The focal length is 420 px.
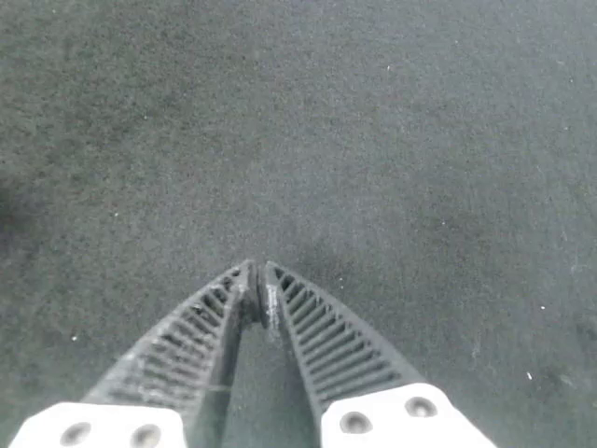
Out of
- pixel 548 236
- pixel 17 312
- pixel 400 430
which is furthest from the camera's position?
pixel 548 236

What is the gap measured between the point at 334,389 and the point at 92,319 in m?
0.110

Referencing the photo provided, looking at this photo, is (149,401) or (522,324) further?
(522,324)

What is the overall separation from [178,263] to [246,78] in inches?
3.76

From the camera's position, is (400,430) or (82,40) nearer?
(400,430)

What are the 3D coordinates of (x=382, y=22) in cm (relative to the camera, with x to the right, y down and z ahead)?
(4.1, -11.0, 23.0)

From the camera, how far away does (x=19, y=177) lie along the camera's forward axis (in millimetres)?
168

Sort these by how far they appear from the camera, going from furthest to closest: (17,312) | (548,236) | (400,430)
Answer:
(548,236) → (17,312) → (400,430)

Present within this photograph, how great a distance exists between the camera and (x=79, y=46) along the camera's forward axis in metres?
0.192

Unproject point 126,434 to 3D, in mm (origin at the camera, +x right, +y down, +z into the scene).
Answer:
(-32, 37, 74)

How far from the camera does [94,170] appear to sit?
6.89 inches

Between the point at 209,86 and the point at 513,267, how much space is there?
0.550ft

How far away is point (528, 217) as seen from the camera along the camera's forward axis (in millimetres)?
211

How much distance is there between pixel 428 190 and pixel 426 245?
0.028m

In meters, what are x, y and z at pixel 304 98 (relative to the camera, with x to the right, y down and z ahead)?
(-0.002, -0.062, 0.207)

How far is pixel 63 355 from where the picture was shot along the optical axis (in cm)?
15.2

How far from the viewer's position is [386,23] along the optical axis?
0.230 metres

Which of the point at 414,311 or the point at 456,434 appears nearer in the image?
the point at 456,434

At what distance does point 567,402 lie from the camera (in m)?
0.184

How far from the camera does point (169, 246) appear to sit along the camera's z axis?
0.564 ft

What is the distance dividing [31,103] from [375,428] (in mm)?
187

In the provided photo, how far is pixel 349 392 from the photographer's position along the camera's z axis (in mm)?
89
